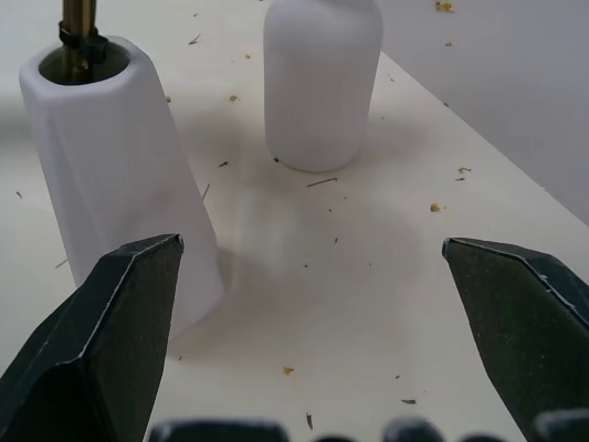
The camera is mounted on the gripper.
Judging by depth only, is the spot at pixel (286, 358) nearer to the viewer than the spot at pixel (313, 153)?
yes
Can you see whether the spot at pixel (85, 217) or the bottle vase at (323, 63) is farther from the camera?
the bottle vase at (323, 63)
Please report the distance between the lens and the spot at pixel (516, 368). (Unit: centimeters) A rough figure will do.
8 cm
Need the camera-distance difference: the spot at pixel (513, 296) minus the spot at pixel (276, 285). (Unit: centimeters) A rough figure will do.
-19 cm
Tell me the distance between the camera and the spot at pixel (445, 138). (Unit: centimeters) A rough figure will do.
36 cm
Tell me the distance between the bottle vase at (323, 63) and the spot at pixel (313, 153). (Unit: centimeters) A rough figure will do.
7 cm
